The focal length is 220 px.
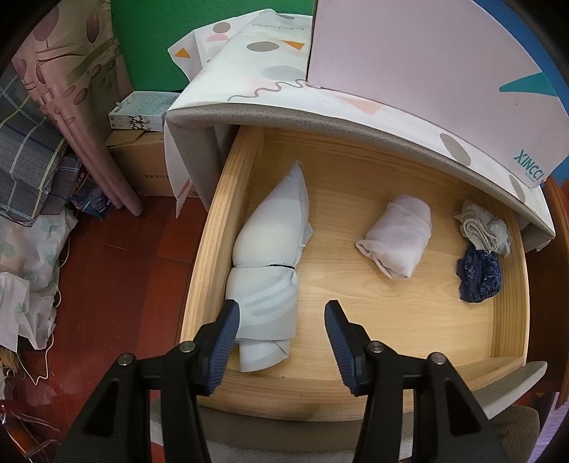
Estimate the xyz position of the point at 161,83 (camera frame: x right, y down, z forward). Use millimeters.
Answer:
(-315, -425, 394)

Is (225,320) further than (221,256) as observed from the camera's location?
No

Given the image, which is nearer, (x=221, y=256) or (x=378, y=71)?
(x=378, y=71)

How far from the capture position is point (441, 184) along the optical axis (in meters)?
0.275

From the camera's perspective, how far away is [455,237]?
0.246 metres

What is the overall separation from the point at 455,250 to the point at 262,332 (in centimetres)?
28.0

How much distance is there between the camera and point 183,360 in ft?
0.217

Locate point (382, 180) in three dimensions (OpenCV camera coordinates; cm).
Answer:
(13.8, -8.9, 26.7)

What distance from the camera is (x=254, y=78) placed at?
12.0 centimetres

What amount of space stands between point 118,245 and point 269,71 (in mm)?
647

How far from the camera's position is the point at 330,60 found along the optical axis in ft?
0.322

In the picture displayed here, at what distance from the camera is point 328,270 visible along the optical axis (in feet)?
0.727

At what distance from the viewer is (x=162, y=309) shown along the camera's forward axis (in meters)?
0.489

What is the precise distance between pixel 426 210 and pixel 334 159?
0.137 metres

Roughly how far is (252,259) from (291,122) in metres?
0.107

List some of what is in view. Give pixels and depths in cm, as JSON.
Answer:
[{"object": "open drawer", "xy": [391, 321], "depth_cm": 20.6}]

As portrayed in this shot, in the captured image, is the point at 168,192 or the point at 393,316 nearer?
the point at 393,316

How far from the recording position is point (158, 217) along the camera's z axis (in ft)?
1.861
